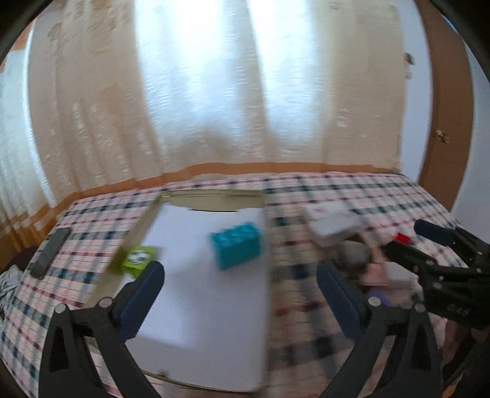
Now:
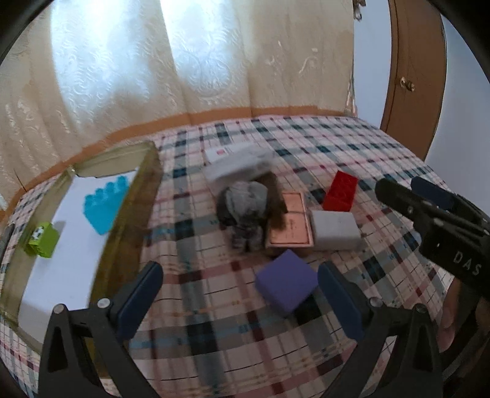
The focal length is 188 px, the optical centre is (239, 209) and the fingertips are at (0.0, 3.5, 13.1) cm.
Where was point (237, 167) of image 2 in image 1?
[340, 228]
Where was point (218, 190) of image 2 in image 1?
[328, 244]
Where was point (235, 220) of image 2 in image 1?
[346, 267]
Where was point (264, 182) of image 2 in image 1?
[358, 241]
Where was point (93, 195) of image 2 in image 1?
[220, 234]
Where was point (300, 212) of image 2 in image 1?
[378, 262]
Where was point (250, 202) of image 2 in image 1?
[358, 257]
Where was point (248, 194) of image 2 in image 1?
[357, 251]
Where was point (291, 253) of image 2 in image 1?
[375, 290]
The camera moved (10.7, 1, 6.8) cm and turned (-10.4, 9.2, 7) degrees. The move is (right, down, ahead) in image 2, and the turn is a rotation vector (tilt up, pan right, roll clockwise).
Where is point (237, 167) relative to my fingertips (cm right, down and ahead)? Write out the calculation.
Match in image 1: (340, 228)
Lens distortion: too large to triangulate
Depth by eye ≈ 19.9 cm
Right of the camera ≈ -0.2 cm
Down from the camera ≈ -4.6 cm
From the fingertips = (right, down, depth) − fingertips = (-0.2, -4.6, 19.9) − (0.0, 3.5, 13.1) = (-0.2, -8.1, 6.8) cm
Between the fingers? no
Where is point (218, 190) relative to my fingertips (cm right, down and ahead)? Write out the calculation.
Match in image 1: (328, 244)
Lens distortion: too large to triangulate
Depth by eye ≈ 20.1 cm
Right of the camera = (x − centre x) × depth ÷ focal length = (218 − 239) × 20.1 ÷ 188 = -2.2 cm
Down from the camera = (y − centre y) × depth ÷ focal length = (190 − 209) × 20.1 ÷ 188 = -2.0 cm
From the fingertips = (right, down, depth) − fingertips = (-2.2, -2.0, 20.1) − (0.0, 3.5, 13.1) = (-2.2, -5.5, 7.0) cm
Between the fingers? no
